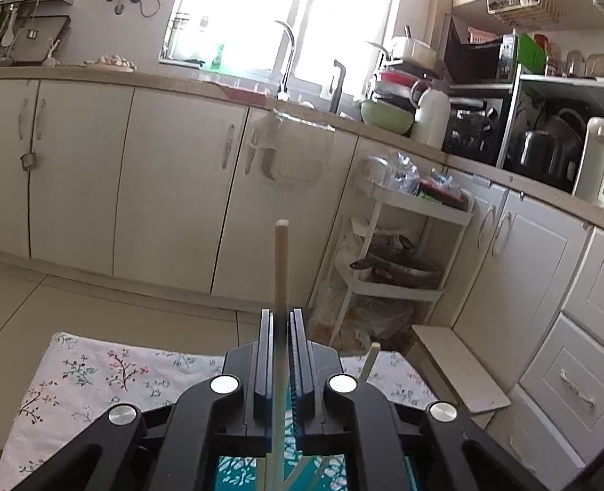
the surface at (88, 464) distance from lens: 4.8 cm.
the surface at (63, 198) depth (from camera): 89.5 cm.
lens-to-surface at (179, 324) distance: 104.9 cm.
